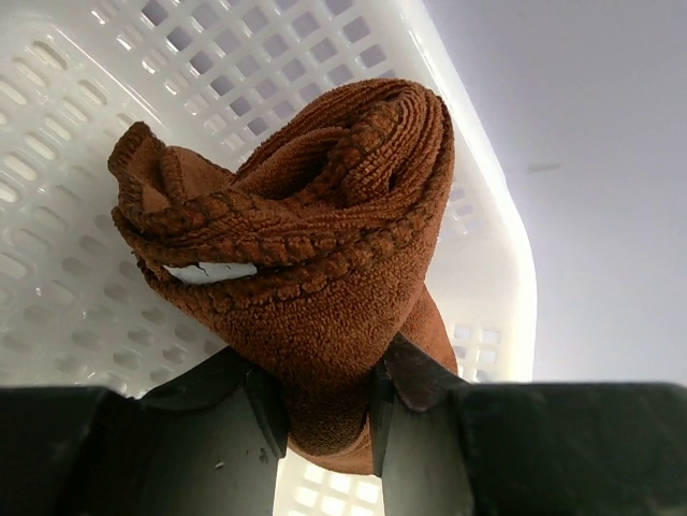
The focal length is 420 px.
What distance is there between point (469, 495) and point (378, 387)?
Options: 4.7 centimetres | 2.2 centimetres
4.7 centimetres
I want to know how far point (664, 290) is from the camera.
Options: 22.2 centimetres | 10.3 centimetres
22.2 centimetres
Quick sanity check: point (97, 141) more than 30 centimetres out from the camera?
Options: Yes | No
No
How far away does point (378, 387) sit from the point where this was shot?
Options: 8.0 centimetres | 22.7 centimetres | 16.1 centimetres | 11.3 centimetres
8.0 centimetres
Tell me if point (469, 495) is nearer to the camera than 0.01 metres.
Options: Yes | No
No
